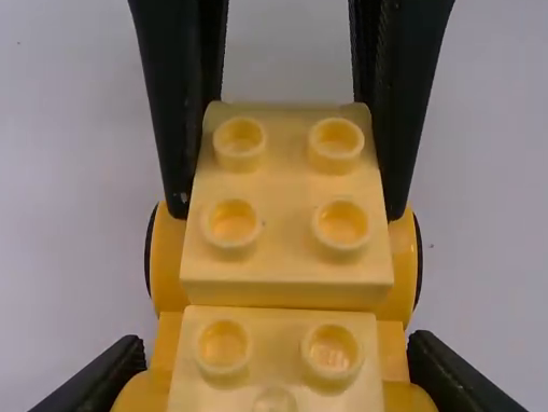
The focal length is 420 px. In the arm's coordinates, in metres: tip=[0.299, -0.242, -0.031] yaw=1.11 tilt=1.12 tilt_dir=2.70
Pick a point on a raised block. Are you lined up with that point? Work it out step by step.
Raised block: pixel (272, 373)
Going straight down, the gripper lands at: (278, 357)
Error right in the image ~ 0.001 m
Error up in the image ~ -0.013 m
Image right, in the arm's axes = (cos(yaw), sin(yaw)) = (cos(1.11), sin(1.11)) = (0.445, 0.896)
Image up, in the arm's axes = (-sin(yaw), cos(yaw)) = (-0.896, 0.445)
Move = error right * image right + error up * image up = 0.001 * (0.445, 0.896) + (-0.013) * (-0.896, 0.445) = (0.012, -0.005) m
Target = tip + move = (0.299, -0.242) + (0.012, -0.005) = (0.311, -0.247) m
Distance to move = sqrt(0.012**2 + (-0.005)**2) = 0.013 m
Lined up (within 0.02 m)? 0.013 < 0.02, so yes
